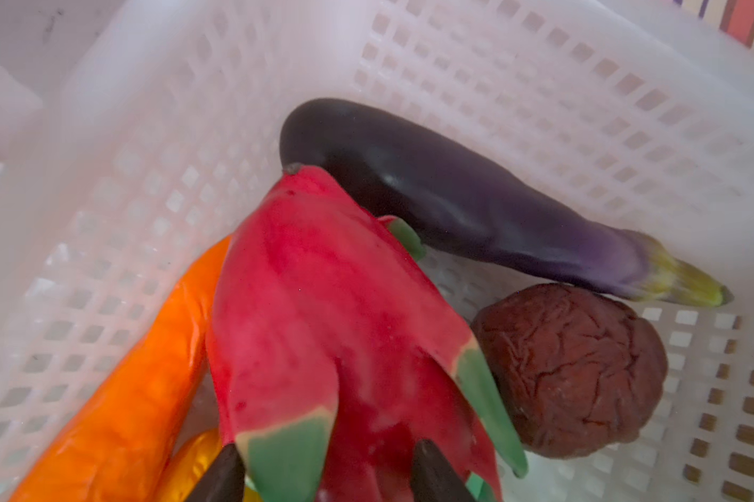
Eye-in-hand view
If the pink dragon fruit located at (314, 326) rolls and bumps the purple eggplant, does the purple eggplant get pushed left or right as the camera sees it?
Right.
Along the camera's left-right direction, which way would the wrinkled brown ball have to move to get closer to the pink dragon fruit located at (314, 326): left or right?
Left.
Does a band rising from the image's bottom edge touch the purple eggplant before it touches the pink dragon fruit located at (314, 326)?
No.
